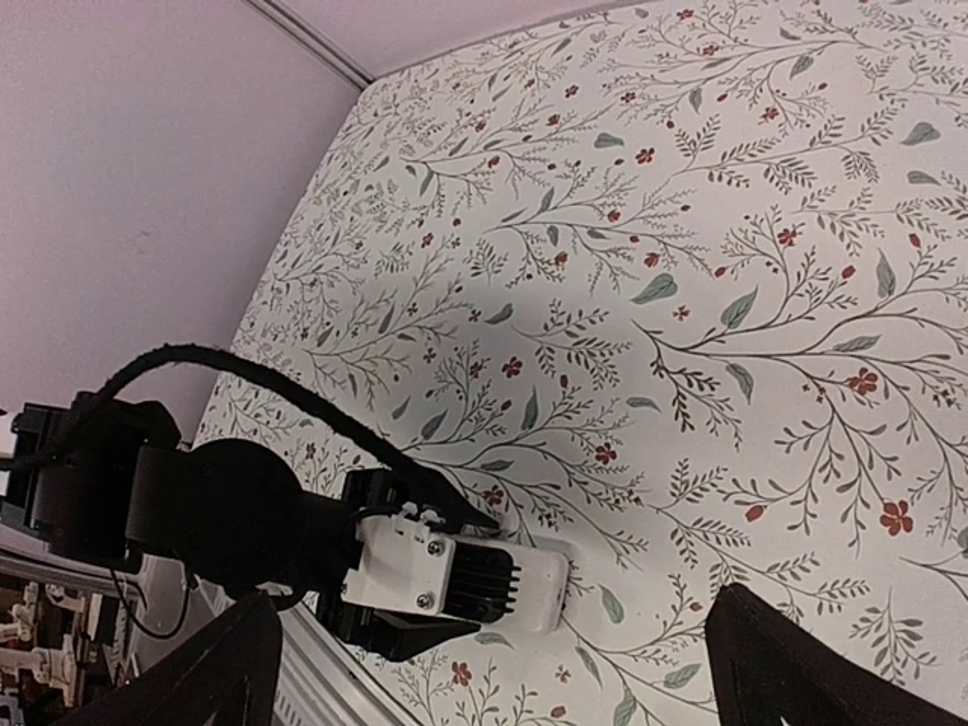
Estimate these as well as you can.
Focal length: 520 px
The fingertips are 8 in off the work surface.
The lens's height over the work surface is 12 in.
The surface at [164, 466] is 9 in above the work surface.
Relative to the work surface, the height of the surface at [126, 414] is 9 in.
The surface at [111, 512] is 9 in above the work surface.
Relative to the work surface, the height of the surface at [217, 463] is 8 in.
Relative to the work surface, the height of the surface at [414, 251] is 0 in.
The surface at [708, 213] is 0 in above the work surface.
